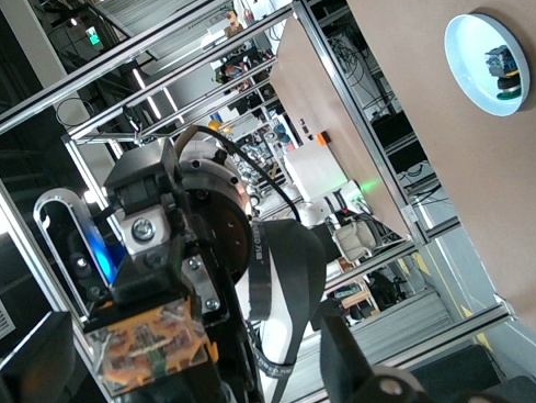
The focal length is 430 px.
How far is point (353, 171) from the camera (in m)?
2.402
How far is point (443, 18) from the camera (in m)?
0.771
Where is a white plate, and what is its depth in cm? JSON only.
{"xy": [472, 35], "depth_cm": 69.3}
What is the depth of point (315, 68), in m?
2.068
